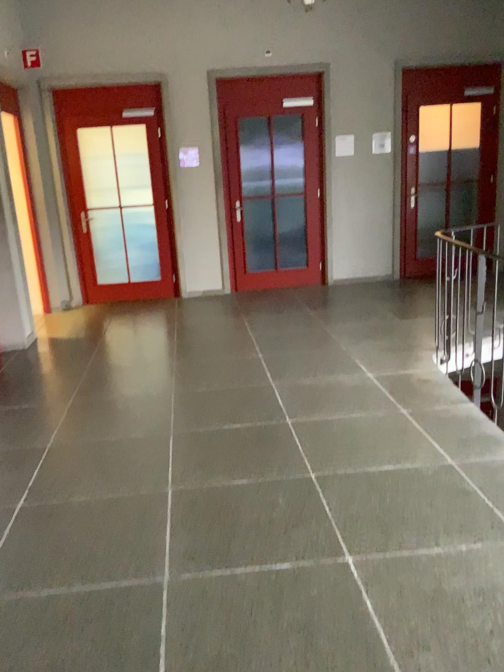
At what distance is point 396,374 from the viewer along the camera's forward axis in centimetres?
437

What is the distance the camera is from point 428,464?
10.0 feet

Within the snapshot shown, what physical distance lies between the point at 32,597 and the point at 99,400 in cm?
203

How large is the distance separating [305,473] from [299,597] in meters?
0.92

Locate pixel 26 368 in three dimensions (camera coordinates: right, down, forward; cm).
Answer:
(-180, 26, 494)

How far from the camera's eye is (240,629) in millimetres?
1998

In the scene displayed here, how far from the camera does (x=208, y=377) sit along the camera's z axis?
4.48 metres

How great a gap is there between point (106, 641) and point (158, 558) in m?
0.45

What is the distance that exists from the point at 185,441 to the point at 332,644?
5.51 feet

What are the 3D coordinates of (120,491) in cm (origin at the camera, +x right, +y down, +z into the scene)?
(-62, 74, 293)

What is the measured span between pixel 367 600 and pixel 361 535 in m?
0.40

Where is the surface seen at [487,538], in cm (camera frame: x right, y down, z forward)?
(92, 79, 244)

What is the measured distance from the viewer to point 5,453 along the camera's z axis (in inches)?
135

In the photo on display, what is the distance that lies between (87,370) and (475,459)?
293 centimetres

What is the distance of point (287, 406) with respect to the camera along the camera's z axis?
3876mm

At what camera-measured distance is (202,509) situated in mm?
2747

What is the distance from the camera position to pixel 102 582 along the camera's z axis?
7.45 feet

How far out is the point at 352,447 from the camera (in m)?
3.28
